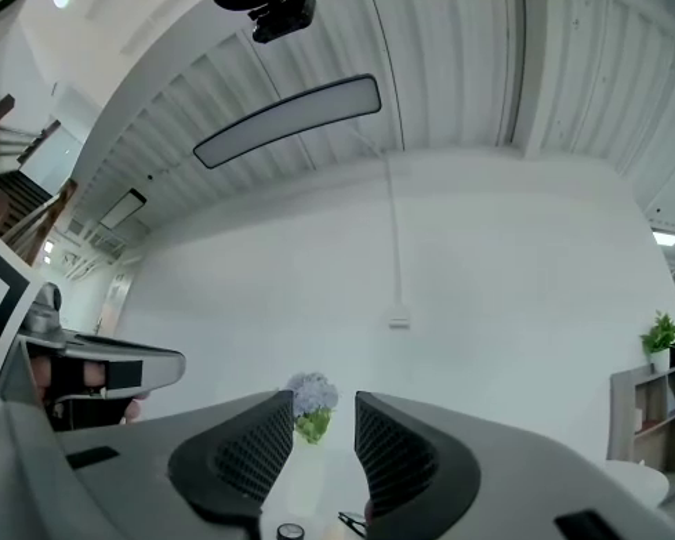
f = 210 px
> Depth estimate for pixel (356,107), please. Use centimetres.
Depth: 92.8 centimetres.
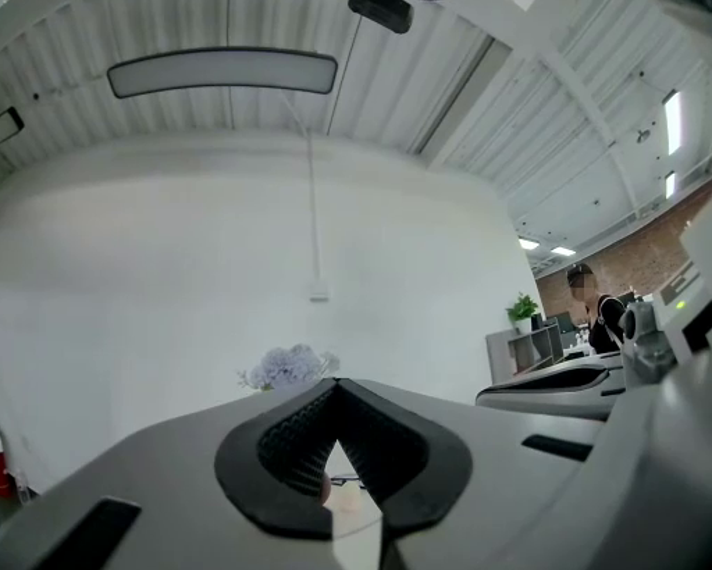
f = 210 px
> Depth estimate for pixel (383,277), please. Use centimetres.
Depth: 112.9 centimetres.
